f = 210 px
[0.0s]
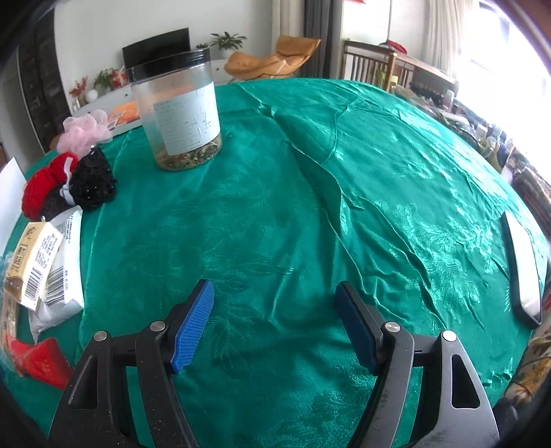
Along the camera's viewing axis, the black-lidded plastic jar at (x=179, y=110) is 6.0 in out.
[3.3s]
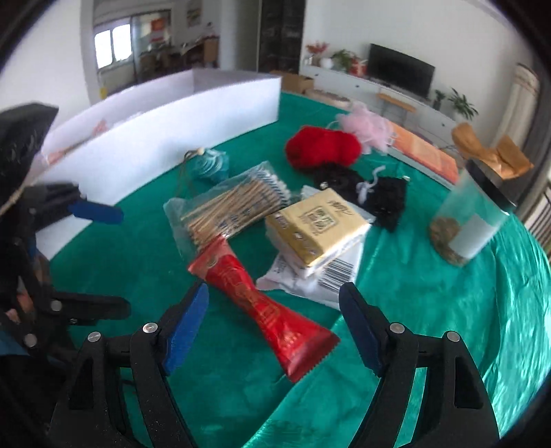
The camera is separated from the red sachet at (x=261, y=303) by 5.3 in.
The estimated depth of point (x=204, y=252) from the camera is 6.7 in.
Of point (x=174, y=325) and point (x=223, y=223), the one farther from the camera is point (x=223, y=223).
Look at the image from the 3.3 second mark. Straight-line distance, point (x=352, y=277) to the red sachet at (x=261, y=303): 3.1 in.
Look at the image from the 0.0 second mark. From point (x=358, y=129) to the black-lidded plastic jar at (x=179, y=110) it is 9.2 in.
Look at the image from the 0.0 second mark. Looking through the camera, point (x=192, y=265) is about 5.1 in away.
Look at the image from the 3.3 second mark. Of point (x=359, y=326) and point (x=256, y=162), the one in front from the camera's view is point (x=359, y=326).
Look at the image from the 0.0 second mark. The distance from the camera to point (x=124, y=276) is 4.8 in.
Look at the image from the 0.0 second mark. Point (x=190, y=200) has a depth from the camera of 6.7 in.
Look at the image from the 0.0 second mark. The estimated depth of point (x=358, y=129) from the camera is 10.3 in.
